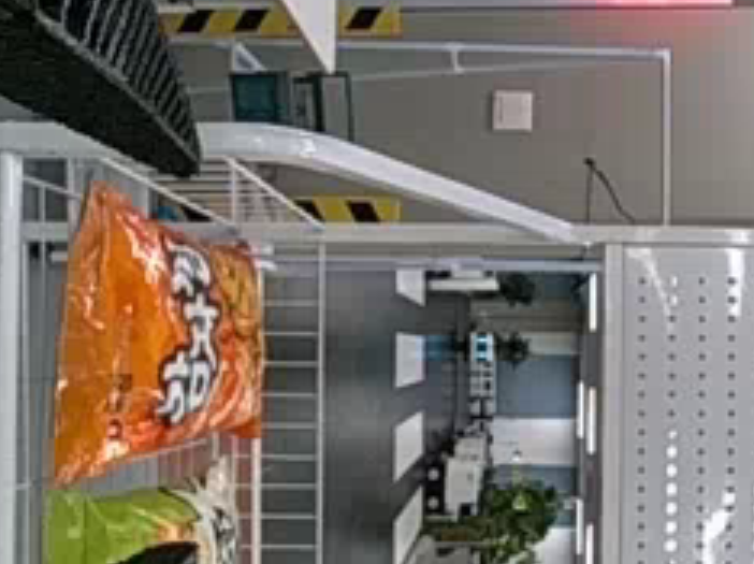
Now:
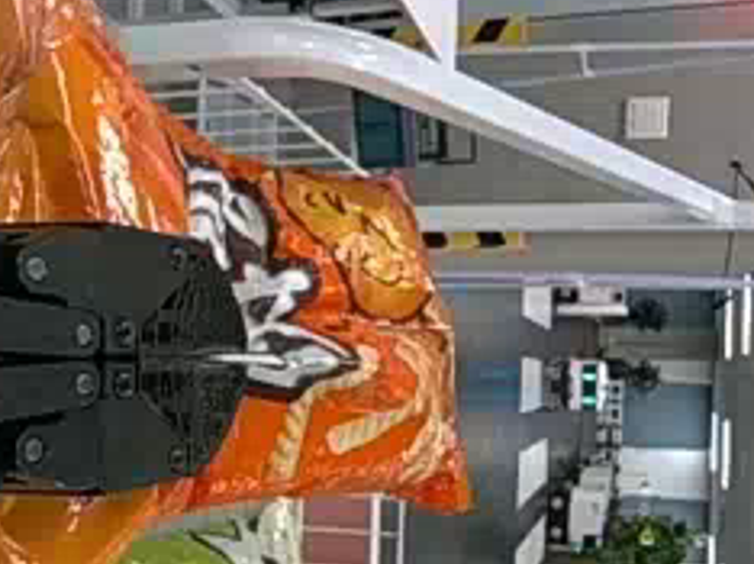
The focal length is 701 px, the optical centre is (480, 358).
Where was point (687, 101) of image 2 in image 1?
[549, 100]
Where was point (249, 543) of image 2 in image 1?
[203, 495]
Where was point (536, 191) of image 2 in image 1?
hidden
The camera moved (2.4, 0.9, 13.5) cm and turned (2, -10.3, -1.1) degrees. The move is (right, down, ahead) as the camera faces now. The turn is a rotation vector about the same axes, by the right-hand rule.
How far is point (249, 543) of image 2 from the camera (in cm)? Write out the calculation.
Match in image 1: (203, 495)
Lens distortion: small
Without the rotation = (203, 495) rotated by (-2, 10.3, 1.1) degrees = (336, 509)
Disparity in x = 336 - 249 = 87 px
Pixels from centre = 336 - 480 = -144 px
Depth = (focal length · move right - pixels from centre · move ahead) / disparity = (701 · 2.4 - (-144) · 13.5) / 87 = (1682.4 - (-1944)) / 87 = 3626.4 / 87 = 41.7 cm
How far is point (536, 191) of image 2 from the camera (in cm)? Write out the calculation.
Match in image 1: hidden, so can't triangulate
Estimated depth ≈ 213.2 cm
